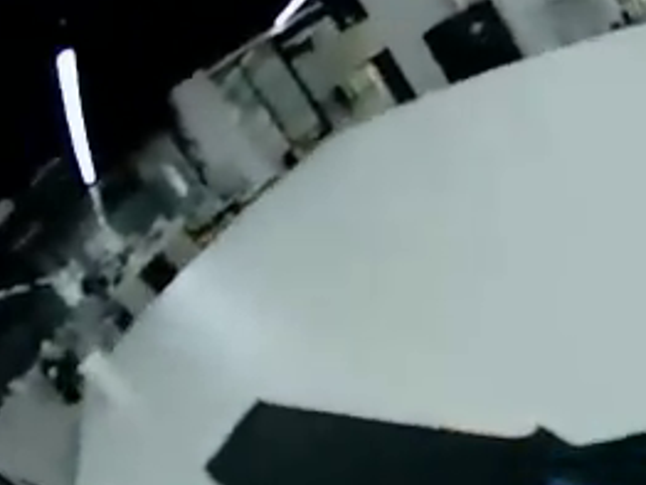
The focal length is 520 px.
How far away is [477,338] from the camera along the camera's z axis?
0.32 m

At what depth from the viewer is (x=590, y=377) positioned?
0.23 meters

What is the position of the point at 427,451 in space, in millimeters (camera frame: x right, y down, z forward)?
(52, 115, 265)

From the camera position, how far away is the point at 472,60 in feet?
7.73

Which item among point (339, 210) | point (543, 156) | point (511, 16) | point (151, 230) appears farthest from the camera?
point (151, 230)

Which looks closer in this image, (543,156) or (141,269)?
(543,156)

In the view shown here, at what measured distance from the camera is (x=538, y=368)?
25.8cm

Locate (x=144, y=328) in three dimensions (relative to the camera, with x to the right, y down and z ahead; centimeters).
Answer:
(-52.6, 22.4, 140.5)

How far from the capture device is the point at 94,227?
213.24 inches

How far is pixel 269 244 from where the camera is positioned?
0.99 meters

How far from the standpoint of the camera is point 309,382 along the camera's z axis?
437 mm

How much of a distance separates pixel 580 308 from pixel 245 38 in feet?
19.54

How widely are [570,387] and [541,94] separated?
0.57 meters

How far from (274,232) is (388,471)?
0.81 meters

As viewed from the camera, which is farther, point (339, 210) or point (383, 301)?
point (339, 210)

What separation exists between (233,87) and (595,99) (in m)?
5.72

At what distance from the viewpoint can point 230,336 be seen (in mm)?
716

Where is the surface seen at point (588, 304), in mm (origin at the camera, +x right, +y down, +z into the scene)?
(153, 36, 271)

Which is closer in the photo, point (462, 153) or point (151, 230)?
point (462, 153)

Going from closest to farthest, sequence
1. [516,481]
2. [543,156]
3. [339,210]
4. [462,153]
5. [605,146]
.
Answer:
[516,481]
[605,146]
[543,156]
[462,153]
[339,210]

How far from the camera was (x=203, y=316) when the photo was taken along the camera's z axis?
36.56 inches

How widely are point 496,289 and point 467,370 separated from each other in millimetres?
77

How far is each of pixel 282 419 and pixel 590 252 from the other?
0.28 m
